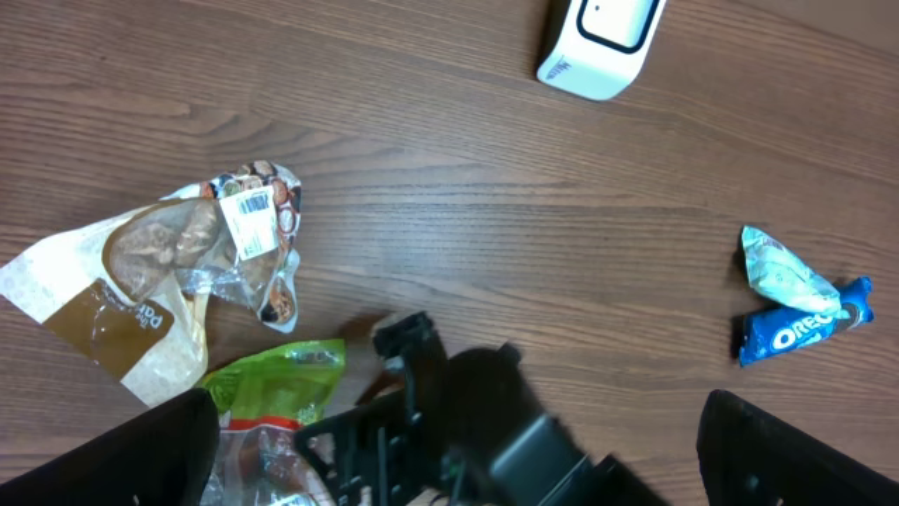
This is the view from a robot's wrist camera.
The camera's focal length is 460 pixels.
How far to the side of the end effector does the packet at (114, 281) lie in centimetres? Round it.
25 to the left
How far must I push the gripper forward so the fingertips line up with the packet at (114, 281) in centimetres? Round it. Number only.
22
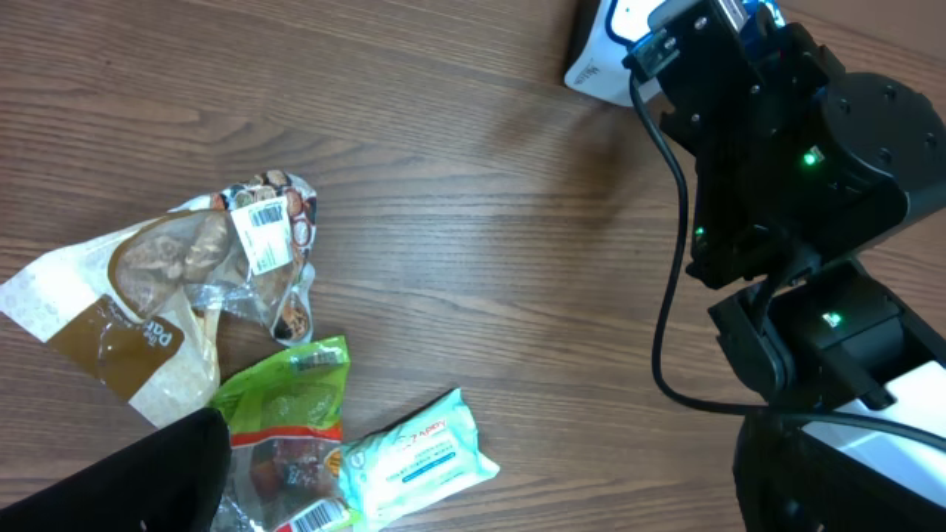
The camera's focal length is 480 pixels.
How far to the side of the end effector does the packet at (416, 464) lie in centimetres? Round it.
5 to the left
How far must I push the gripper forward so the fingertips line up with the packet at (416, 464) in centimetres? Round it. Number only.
22
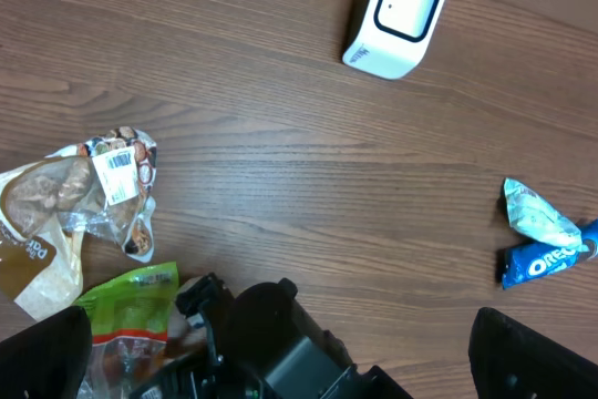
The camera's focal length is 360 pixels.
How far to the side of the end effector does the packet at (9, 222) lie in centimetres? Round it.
24 to the left
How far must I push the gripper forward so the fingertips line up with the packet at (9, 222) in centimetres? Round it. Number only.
21
